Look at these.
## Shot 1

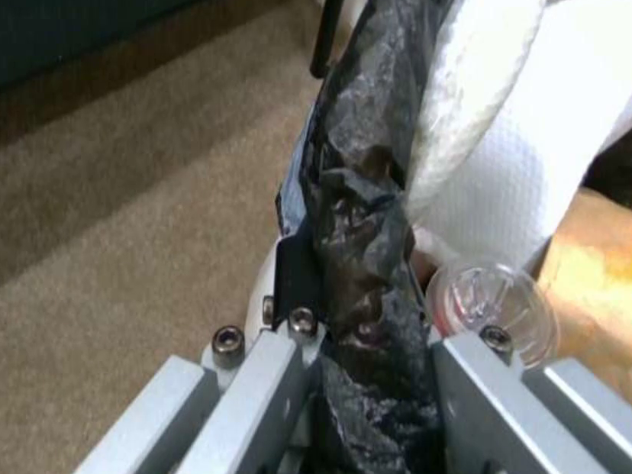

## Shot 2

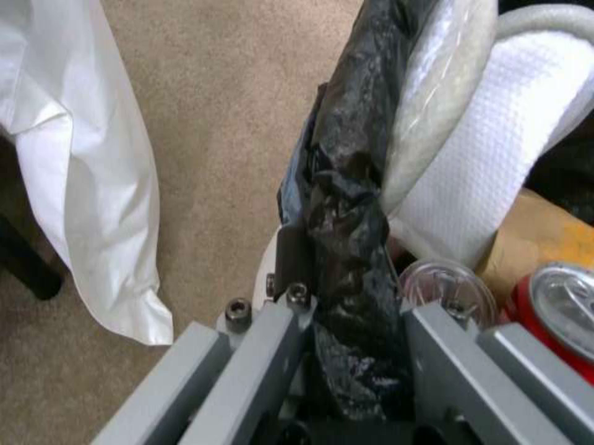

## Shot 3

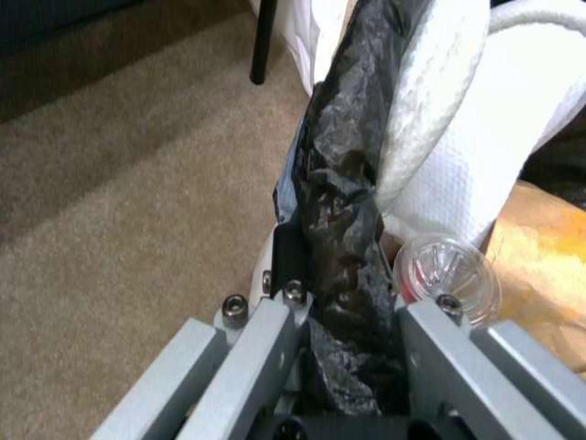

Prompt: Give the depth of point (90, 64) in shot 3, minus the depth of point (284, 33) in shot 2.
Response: -17.3 centimetres.

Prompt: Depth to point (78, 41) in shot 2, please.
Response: Around 19.5 centimetres.

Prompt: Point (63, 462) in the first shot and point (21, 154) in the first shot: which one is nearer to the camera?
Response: Point (63, 462) in the first shot.

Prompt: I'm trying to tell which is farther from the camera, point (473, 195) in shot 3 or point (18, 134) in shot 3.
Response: Point (18, 134) in shot 3.

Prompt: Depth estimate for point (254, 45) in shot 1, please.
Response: Around 55.6 centimetres.

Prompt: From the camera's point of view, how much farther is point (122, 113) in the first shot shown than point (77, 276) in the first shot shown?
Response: Around 8.0 centimetres.

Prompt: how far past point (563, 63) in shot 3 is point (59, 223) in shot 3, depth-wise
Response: Around 22.3 centimetres.

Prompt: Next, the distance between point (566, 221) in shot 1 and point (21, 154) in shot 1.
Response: Around 51.8 centimetres.

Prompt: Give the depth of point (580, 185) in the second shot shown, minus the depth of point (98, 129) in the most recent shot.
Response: -21.9 centimetres.

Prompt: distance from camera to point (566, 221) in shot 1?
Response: Around 18.6 centimetres.

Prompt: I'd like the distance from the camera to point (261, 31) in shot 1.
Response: Around 57.1 centimetres.

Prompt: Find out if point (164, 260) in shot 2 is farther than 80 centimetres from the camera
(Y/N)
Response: N.

